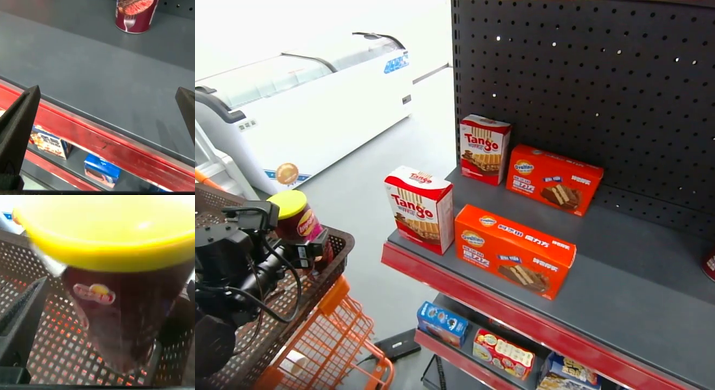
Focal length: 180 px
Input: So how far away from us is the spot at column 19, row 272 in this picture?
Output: 33.8 centimeters
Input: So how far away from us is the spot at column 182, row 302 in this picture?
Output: 18.8 centimeters
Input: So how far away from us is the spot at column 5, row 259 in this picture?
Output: 33.3 centimeters
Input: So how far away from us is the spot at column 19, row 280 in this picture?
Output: 35.7 centimeters
